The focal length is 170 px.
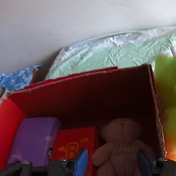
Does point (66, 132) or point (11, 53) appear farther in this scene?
point (11, 53)

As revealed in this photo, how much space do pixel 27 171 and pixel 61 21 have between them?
62.5 cm

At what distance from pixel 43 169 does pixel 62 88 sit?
0.228 m

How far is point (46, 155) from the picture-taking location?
0.273m

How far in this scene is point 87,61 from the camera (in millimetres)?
551

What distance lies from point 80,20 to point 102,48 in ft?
0.468

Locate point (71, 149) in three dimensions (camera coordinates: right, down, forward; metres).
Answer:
(-0.031, 0.105, 0.282)

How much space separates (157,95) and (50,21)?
0.555 meters

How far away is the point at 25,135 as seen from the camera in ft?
1.017

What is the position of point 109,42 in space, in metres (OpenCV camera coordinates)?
(0.072, -0.163, 0.587)

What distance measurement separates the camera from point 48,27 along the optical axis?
642 millimetres

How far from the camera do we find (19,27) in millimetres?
659

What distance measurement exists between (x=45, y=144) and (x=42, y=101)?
0.089 meters

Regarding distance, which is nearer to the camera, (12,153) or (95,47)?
(12,153)

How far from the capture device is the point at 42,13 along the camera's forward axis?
1.979 feet

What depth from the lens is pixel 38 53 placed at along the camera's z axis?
74.0 cm

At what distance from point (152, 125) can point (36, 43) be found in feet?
1.988

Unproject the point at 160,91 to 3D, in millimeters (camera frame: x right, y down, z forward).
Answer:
(111, 4, 245)

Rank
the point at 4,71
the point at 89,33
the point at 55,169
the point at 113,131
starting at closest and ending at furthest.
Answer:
the point at 55,169, the point at 113,131, the point at 89,33, the point at 4,71

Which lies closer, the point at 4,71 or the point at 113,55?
the point at 113,55

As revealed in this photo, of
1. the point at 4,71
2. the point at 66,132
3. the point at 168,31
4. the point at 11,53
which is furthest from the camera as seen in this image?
the point at 4,71

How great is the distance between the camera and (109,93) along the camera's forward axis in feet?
0.969

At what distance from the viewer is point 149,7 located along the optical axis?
517 millimetres
